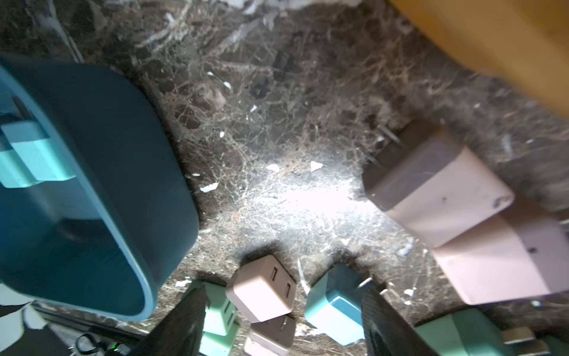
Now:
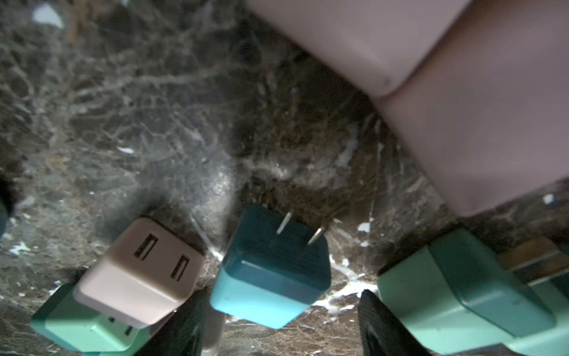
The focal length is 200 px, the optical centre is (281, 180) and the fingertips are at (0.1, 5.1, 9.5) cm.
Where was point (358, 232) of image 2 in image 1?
[404, 294]
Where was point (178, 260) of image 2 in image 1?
[286, 285]
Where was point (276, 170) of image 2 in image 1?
[361, 248]
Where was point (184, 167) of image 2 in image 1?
[307, 235]
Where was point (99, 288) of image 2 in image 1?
[246, 291]
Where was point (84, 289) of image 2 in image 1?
[236, 290]
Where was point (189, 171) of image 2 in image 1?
[309, 238]
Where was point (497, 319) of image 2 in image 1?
out of view
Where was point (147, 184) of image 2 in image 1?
[281, 238]
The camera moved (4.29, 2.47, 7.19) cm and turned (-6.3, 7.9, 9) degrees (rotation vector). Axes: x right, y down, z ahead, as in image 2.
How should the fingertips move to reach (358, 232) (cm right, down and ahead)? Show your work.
In image 1: (404, 294)
Lens distortion: small
Corrected for the turn = (404, 294) rotated by (6.3, -7.9, -9) degrees = (377, 244)
Parallax in x = 377 - 358 = 19 px
Pixels from centre = 377 - 281 = 96 px
Depth = (focal length · move right - pixels from centre · move ahead) / parallax = (200 · 4.29 - 96 · 7.19) / 19 = (858 - 690.24) / 19 = 167.76 / 19 = 8.8 cm
Right of the camera ≈ 3.4 cm
Down from the camera ≈ 2.1 cm
Offset = (right, down, depth) - fingertips = (3.4, 2.1, 8.8) - (0.1, 5.1, 9.5) = (3.3, -3.0, -0.7) cm
If I closed now, would that point be between the fingertips? no
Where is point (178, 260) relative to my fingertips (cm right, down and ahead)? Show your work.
In image 1: (286, 285)
Lens distortion: small
Corrected for the turn = (286, 285) rotated by (6.3, -7.9, -9) degrees = (273, 259)
Parallax in x = 273 - 178 = 95 px
Pixels from centre = 273 - 281 = -8 px
Depth = (focal length · move right - pixels from centre · move ahead) / parallax = (200 · 4.29 - (-8) · 7.19) / 95 = (858 - (-57.52)) / 95 = 915.52 / 95 = 9.6 cm
Right of the camera ≈ -5.0 cm
Down from the camera ≈ 3.6 cm
Offset = (right, down, depth) - fingertips = (-5.0, 3.6, 9.6) - (0.1, 5.1, 9.5) = (-5.1, -1.5, 0.1) cm
If I closed now, would that point be between the fingertips? no
